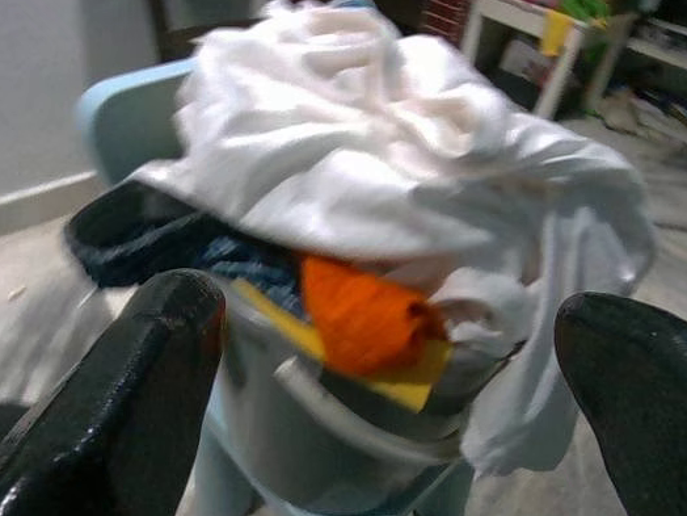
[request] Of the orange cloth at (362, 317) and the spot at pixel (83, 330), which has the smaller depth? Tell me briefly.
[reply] The orange cloth at (362, 317) is nearer the lens.
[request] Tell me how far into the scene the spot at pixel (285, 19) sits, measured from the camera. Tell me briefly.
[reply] I'd say 14.8 inches.
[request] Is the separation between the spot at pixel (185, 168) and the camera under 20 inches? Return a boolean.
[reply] True
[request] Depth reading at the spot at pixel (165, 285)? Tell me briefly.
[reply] 3.5 inches, roughly.
